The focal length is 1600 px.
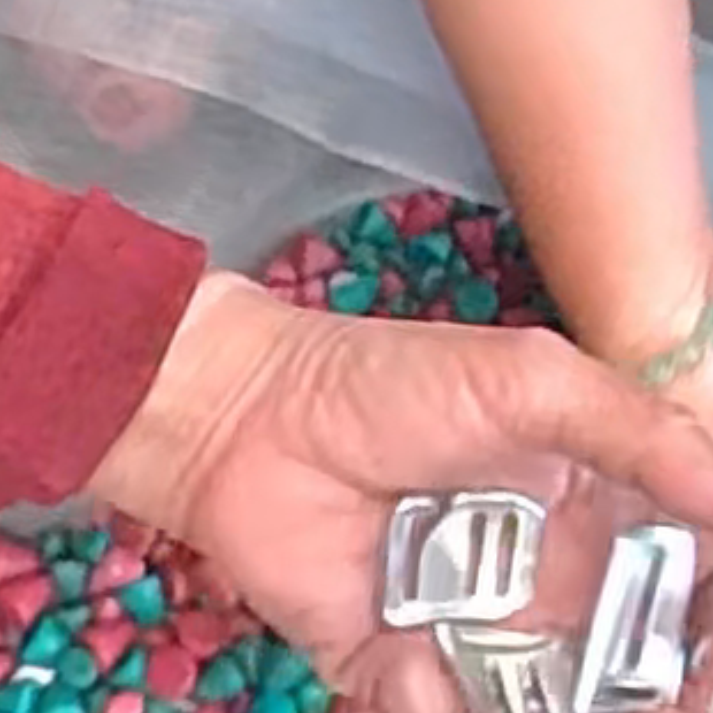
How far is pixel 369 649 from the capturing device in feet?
1.10

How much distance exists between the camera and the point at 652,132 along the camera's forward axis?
0.37 meters

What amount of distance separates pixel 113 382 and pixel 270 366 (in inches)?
1.27

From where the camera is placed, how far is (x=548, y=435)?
31.4 cm

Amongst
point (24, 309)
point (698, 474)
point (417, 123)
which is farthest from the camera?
point (417, 123)

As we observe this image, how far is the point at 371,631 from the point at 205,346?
69mm

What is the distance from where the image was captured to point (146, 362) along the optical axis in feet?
1.07

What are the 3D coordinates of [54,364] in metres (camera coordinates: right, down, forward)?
(-0.061, 0.002, 0.324)

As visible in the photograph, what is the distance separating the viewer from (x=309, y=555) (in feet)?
1.10

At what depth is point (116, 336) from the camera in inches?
12.81

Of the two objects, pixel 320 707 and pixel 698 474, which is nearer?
pixel 698 474

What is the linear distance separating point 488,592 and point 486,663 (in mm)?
15

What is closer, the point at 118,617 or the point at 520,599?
the point at 520,599

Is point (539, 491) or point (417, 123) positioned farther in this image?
point (417, 123)

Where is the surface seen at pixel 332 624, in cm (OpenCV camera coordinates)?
(-0.5, 5.6, 33.6)

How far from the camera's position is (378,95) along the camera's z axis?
0.44 metres

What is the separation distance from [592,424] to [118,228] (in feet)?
0.35

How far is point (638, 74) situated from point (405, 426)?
101mm

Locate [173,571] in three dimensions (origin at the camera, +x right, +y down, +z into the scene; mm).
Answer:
(-53, 62, 465)

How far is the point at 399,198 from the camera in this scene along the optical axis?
51.2cm

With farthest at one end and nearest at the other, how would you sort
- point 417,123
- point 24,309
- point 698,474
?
point 417,123 → point 24,309 → point 698,474

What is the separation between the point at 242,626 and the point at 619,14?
20.7cm

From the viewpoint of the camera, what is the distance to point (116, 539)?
46.7 cm
